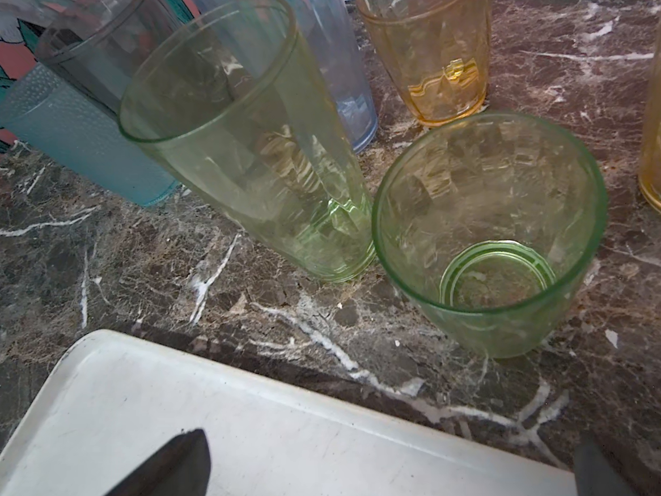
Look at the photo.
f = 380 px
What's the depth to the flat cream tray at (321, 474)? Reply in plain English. Approximately 19.6 centimetres.
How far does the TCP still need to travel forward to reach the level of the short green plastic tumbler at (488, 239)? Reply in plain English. The short green plastic tumbler at (488, 239) is 13.8 centimetres ahead.
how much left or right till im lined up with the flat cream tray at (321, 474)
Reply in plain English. Maybe 3.5 centimetres left.
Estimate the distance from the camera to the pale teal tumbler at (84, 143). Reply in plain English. It's about 29.2 centimetres away.
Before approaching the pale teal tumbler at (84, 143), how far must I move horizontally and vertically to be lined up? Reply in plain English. Jog 23.4 centimetres left and 1.6 centimetres up.
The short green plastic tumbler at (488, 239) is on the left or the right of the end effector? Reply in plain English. The short green plastic tumbler at (488, 239)? right.
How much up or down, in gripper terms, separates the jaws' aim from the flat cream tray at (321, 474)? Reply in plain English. Should be 10.2 centimetres down.
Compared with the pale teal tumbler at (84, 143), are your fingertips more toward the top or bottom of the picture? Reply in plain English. The fingertips are nearer the bottom of the picture than the pale teal tumbler at (84, 143).
